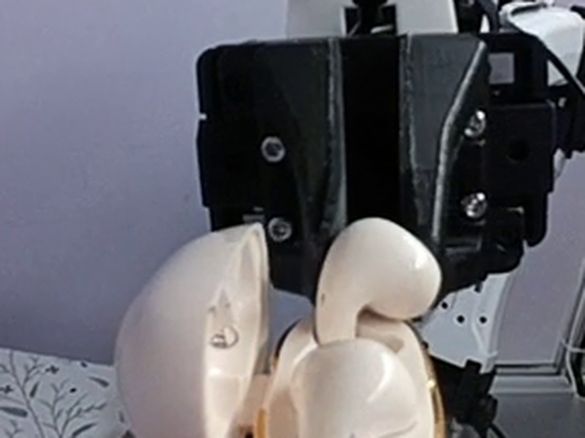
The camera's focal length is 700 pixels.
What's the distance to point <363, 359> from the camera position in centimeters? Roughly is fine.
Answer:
~8cm
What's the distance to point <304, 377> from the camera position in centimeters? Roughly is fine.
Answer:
~8cm
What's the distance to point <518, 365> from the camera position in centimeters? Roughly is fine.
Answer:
~84cm
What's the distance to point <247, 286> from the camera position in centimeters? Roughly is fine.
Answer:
~10cm
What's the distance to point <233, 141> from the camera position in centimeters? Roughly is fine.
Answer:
~20cm
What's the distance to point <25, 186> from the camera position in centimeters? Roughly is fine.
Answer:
~72cm
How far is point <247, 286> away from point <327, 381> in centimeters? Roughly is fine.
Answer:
~2cm
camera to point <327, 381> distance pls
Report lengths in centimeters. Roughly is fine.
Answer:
~8cm
